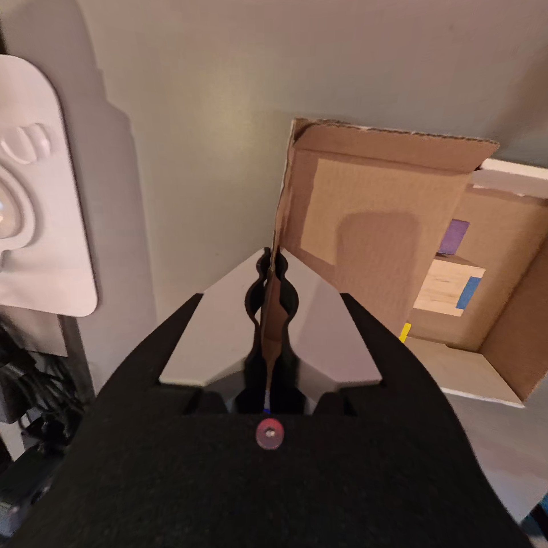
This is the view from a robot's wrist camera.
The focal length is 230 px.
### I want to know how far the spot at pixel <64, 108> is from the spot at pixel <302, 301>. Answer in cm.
They're about 24.7 centimetres apart.

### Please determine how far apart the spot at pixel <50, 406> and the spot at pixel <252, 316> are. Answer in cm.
Straight line: 37.8 centimetres.

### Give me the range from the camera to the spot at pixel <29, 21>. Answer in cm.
Roughly 16.6 centimetres from the viewpoint.

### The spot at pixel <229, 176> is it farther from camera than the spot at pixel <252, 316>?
yes

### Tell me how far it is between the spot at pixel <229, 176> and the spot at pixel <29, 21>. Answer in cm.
approx 17.4 centimetres

